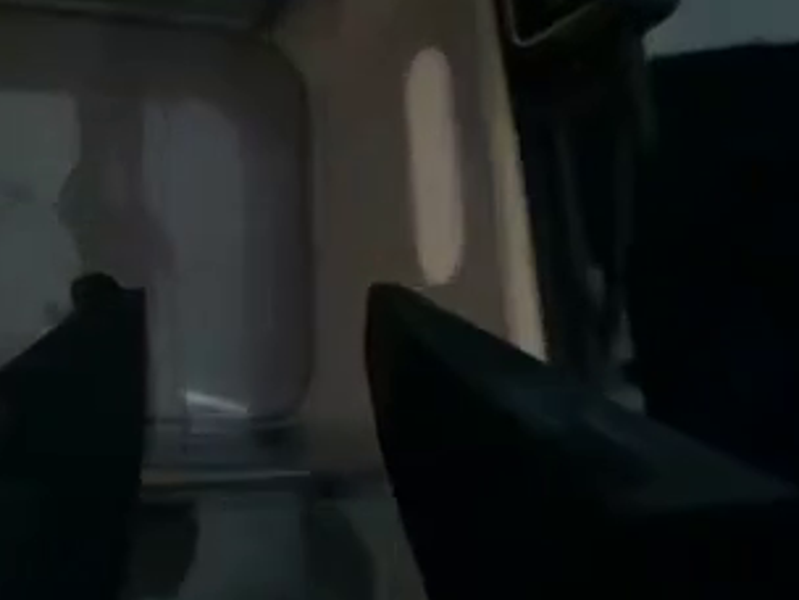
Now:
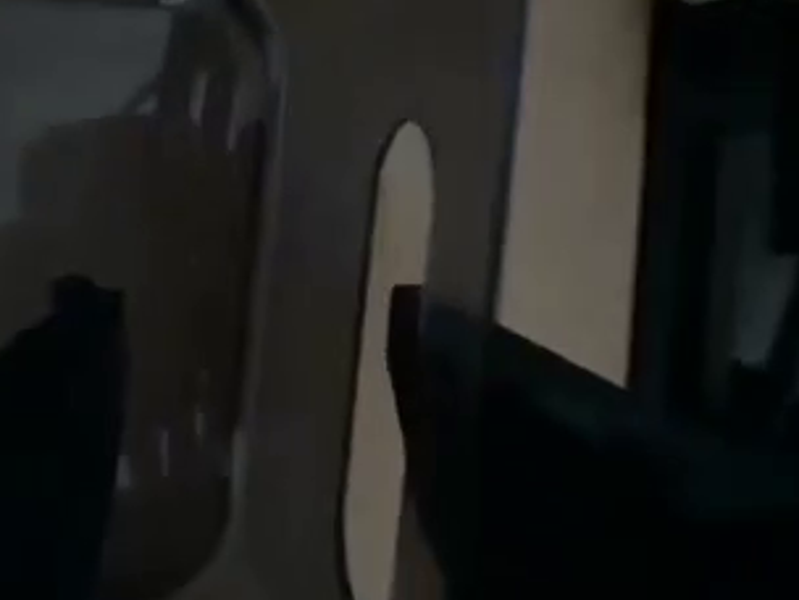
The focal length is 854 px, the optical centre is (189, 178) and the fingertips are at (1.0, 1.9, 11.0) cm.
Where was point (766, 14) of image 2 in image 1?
[556, 60]
